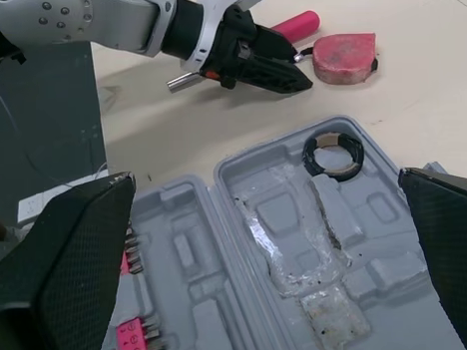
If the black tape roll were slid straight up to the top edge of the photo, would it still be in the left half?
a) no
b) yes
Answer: a
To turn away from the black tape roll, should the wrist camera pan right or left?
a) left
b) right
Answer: a
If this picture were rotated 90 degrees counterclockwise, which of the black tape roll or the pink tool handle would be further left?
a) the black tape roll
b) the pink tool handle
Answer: b
